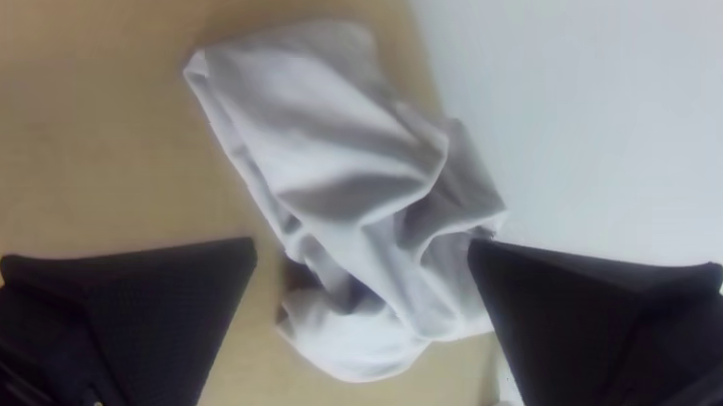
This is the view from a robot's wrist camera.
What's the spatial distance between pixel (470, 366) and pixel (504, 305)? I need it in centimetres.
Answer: 39.7 cm
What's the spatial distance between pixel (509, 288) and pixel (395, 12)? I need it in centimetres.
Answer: 45.8 cm
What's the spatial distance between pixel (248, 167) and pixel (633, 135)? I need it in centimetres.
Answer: 54.4 cm
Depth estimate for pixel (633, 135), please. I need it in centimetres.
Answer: 40.7 cm
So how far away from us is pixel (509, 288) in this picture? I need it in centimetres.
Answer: 8.3 cm
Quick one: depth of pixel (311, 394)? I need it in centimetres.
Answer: 21.2 cm
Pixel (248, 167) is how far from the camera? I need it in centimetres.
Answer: 19.8 cm
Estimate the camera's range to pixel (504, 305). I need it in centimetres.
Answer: 8.6 cm
